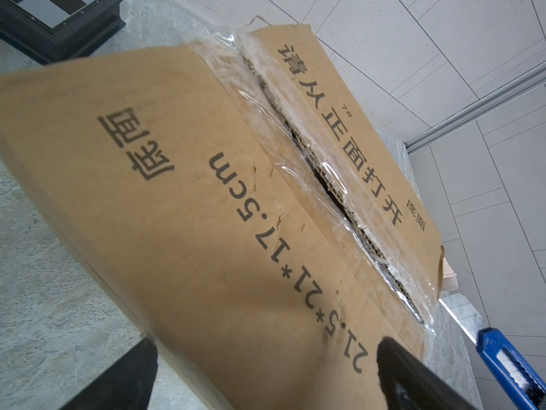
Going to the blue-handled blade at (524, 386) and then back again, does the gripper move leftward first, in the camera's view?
No
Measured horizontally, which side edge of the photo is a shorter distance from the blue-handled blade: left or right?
Right
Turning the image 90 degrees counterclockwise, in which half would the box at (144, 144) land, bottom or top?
Bottom
